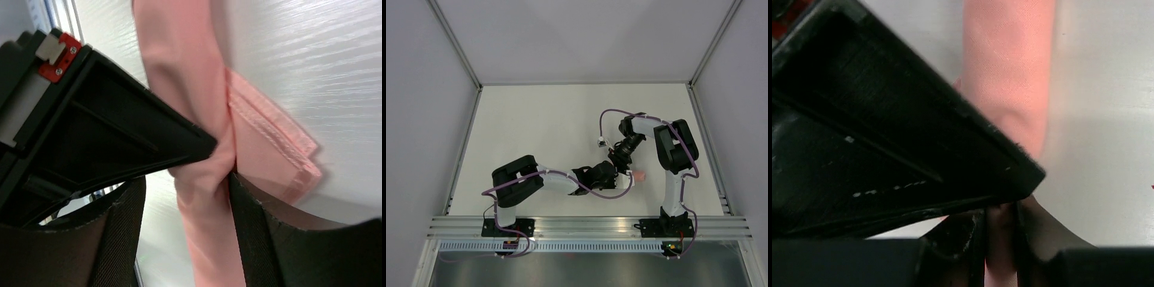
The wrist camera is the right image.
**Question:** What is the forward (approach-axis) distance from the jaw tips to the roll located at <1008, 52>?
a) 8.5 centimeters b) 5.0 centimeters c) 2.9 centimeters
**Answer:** c

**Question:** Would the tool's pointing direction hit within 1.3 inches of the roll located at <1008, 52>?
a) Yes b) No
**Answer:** b

